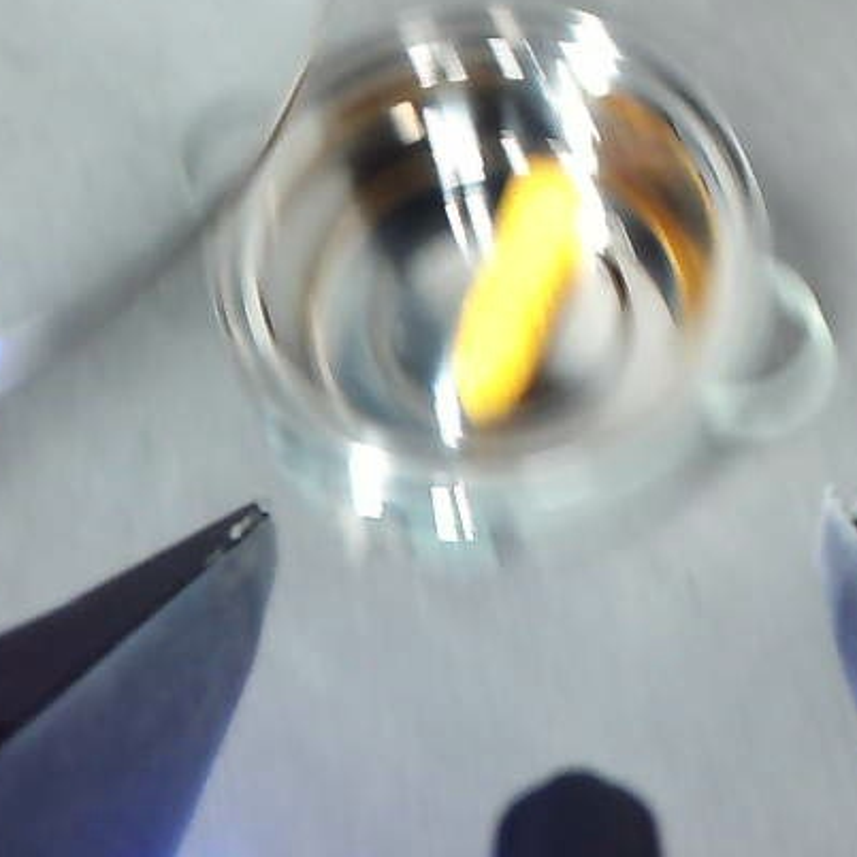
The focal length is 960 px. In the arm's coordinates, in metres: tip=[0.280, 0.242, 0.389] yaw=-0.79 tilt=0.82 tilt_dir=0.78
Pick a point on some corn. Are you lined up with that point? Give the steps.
Corn: pixel (516, 290)
Going straight down, the gripper lands at: (555, 745)
Gap right in the image ~ -0.021 m
Gap up in the image ~ 0.192 m
Image right, in the arm's axes = (cos(yaw), sin(yaw)) = (cos(-0.79), sin(-0.79)) = (0.704, -0.710)
Image up, in the arm's axes = (-sin(yaw), cos(yaw)) = (0.710, 0.704)
Move = gap right * image right + gap up * image up = -0.021 * (0.704, -0.710) + 0.192 * (0.710, 0.704) = (0.122, 0.150) m
Target = tip + move = (0.280, 0.242) + (0.122, 0.150) = (0.402, 0.392) m
Length of the move = sqrt(0.122**2 + 0.150**2) = 0.193 m
Lined up (within 0.02 m)? 0.193 >= 0.02, so no
